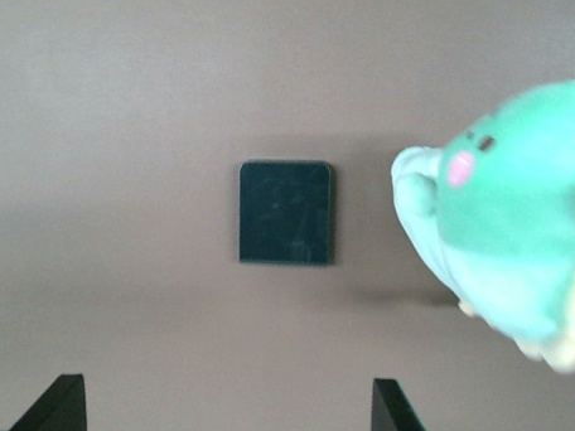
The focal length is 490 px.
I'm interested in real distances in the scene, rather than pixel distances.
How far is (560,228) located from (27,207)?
15.88 inches

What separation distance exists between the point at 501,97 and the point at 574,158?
177 millimetres

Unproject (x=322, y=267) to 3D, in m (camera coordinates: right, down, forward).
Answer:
(0.028, 0.043, 0.404)

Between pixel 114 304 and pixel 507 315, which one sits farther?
pixel 114 304

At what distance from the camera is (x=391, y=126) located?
0.378 meters

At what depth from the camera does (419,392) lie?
0.414 metres

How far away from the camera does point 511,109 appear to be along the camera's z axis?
0.234 metres

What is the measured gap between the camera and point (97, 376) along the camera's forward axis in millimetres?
442

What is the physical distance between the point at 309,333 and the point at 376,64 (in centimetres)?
22.4

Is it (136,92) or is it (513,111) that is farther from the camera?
(136,92)

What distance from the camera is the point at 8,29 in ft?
1.287

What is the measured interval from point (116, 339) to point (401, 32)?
13.84 inches

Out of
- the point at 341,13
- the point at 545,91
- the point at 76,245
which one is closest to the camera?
the point at 545,91

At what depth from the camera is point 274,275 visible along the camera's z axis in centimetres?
40.9

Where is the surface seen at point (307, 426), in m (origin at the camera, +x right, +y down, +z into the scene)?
(0.017, 0.186, 0.430)

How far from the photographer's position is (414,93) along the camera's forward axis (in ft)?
1.222

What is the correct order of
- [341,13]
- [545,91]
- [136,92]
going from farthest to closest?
[136,92] > [341,13] > [545,91]

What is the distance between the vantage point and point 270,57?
0.377 metres

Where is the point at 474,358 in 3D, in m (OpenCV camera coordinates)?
(0.153, 0.117, 0.405)

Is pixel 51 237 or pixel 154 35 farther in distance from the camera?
pixel 51 237

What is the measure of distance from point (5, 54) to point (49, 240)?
0.161 m

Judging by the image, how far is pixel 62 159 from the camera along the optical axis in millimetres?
408

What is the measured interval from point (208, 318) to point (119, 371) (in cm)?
10.2
